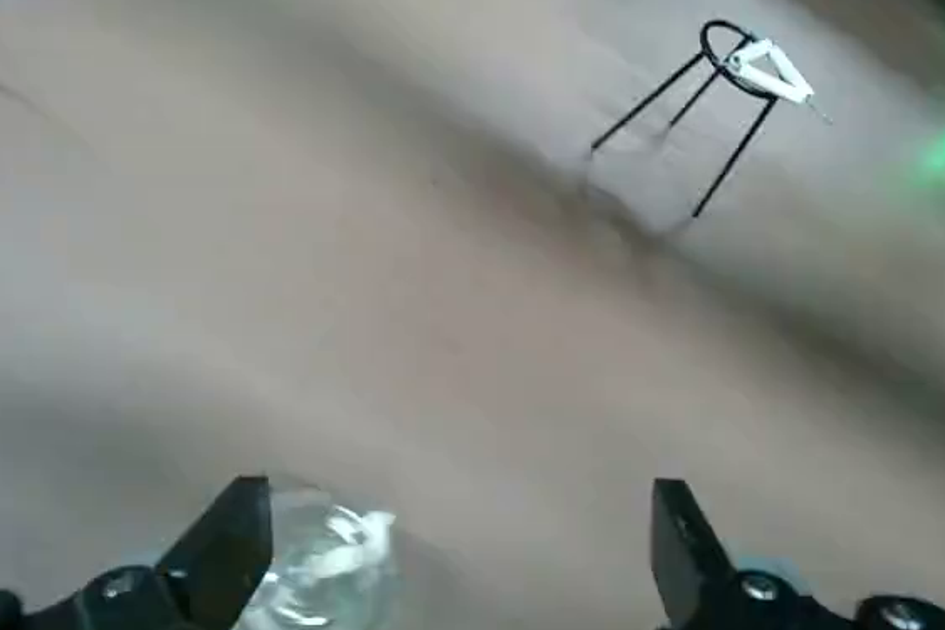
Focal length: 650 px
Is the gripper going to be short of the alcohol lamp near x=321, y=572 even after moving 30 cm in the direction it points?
No

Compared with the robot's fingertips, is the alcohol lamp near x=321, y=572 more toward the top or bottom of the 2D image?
The alcohol lamp near x=321, y=572 is closer to the bottom edge than the robot's fingertips.

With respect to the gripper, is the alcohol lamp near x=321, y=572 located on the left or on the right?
Confirmed: left.

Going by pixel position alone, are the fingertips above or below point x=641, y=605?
The fingertips appear above point x=641, y=605 in the photo.

